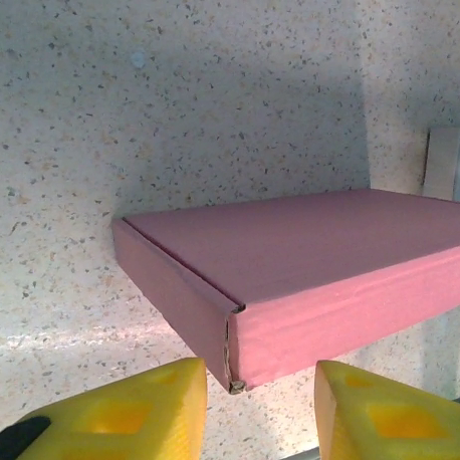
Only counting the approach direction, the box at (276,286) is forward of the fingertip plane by 3 centimetres.
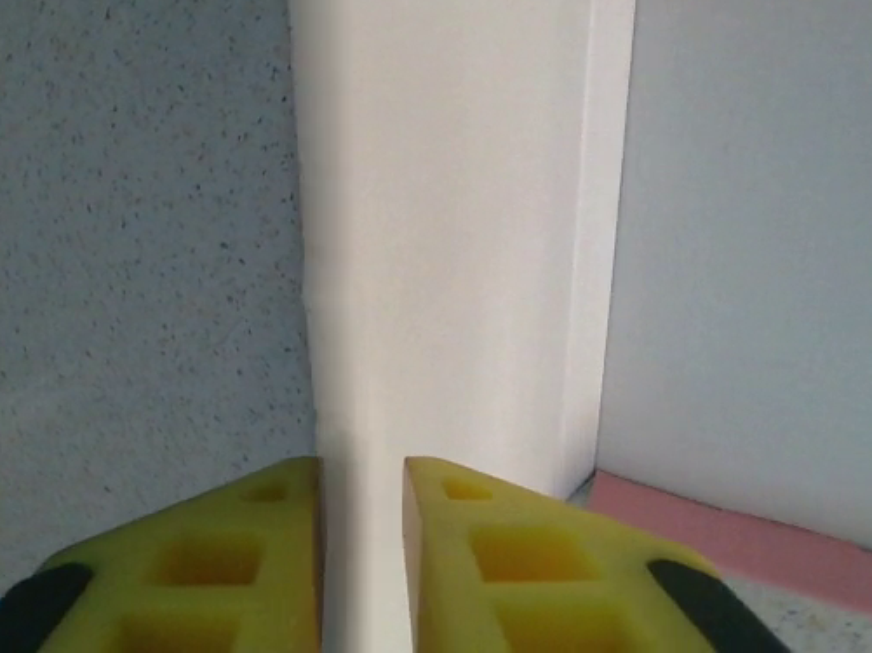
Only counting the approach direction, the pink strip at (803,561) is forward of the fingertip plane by 8 centimetres.
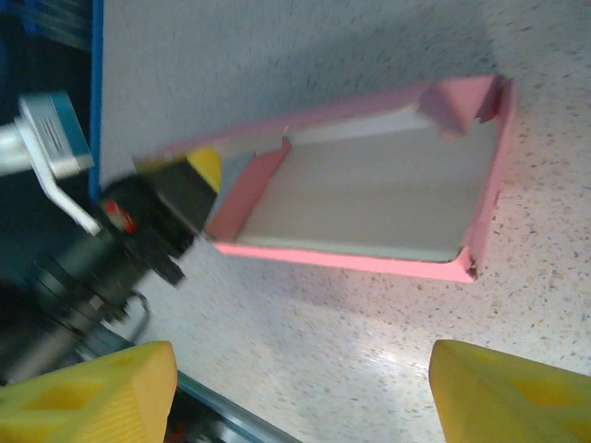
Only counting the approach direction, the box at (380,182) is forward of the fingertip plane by 17 centimetres.
